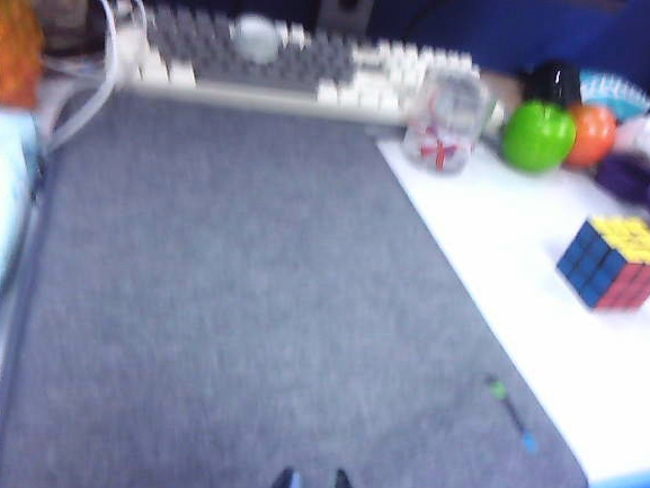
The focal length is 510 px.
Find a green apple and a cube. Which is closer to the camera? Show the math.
Green apple: at (539, 138), depth ≈ 57.2 cm
Cube: at (616, 262), depth ≈ 41.0 cm
Compare the depths: 41.0 < 57.2
Closer: cube
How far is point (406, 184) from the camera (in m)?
0.513
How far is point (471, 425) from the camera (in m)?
0.278
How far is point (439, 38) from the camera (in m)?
0.714
